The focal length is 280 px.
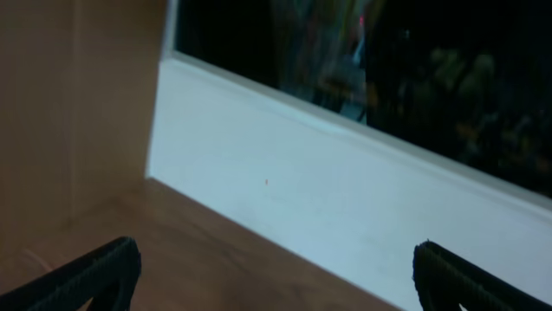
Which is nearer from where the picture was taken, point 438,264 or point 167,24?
point 438,264

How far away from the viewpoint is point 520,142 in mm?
519

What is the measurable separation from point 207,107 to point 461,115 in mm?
552

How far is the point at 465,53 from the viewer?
50.0cm

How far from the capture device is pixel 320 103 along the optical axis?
62.7 cm

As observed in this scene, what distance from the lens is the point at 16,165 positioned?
49.2 centimetres

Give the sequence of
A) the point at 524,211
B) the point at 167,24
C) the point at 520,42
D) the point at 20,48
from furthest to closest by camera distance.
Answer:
1. the point at 167,24
2. the point at 524,211
3. the point at 520,42
4. the point at 20,48

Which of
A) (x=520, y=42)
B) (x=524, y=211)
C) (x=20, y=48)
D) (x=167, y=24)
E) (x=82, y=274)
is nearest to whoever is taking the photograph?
(x=82, y=274)

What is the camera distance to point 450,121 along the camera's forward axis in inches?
21.57

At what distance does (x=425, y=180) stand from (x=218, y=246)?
0.50 metres

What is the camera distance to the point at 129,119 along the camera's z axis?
689 mm

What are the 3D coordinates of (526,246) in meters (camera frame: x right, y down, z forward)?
(0.479, 0.174, 0.528)

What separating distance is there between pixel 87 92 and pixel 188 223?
1.249 feet

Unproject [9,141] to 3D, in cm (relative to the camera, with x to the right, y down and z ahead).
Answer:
(-44.3, -2.3, 46.8)

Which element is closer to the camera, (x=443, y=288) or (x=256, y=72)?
(x=443, y=288)

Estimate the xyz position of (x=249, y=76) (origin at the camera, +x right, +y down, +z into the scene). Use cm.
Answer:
(-6.3, -18.6, 66.5)

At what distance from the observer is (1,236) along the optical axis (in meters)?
0.52

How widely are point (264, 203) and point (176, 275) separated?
0.858ft

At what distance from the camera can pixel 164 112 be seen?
751mm

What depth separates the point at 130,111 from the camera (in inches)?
26.84

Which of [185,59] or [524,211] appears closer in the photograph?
[524,211]

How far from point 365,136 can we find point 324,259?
341 mm

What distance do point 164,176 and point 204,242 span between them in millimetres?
260
